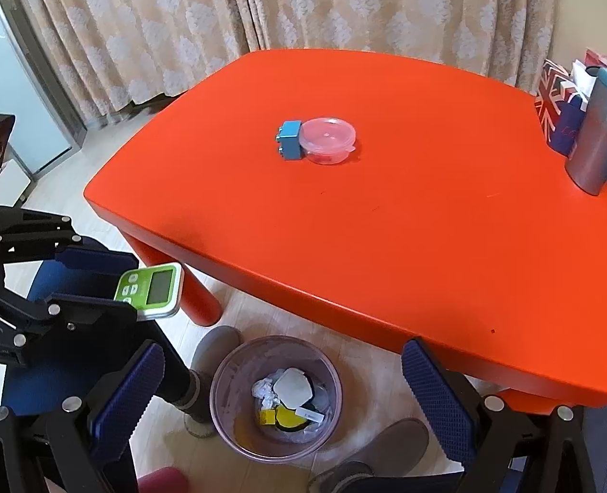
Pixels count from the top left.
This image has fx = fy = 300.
Camera-wise, the surface at (232,464) or the surface at (446,35), which is closer?
the surface at (232,464)

What's the depth of the surface at (124,420) in this frame?
6.6 cm

Find the depth of the surface at (287,352).
52.1 cm

What distance is the surface at (347,22) from the camera at?
96.4 cm

How far into the scene is the surface at (482,373), counting from the camera?
18.0 cm

distance from camera to the surface at (389,212)?
25.0 cm

